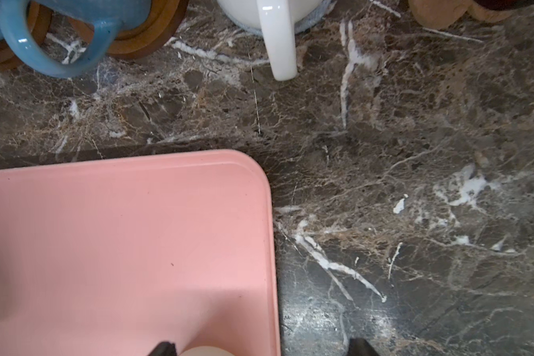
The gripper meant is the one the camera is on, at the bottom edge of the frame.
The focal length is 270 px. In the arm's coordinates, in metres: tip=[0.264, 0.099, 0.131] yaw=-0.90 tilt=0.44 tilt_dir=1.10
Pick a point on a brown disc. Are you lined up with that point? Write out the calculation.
Brown disc: at (137, 41)
Spot straight below the gripper: (289, 259)
Gap right in the image ~ -0.119 m
Gap up in the image ~ 0.162 m
Image right, in the arm's axes = (cos(yaw), sin(yaw)) = (cos(-0.90), sin(-0.90)) = (0.622, -0.783)
Image up, in the arm's axes = (-sin(yaw), cos(yaw)) = (0.783, 0.622)
Move = gap right * image right + gap up * image up = -0.119 * (0.622, -0.783) + 0.162 * (0.783, 0.622) = (0.053, 0.194) m
Goal = tip + move = (0.264, 0.099) + (0.053, 0.194) = (0.317, 0.293) m
Distance to move = sqrt(0.053**2 + 0.194**2) = 0.201 m
Lined up (within 0.02 m)? 0.201 >= 0.02, so no
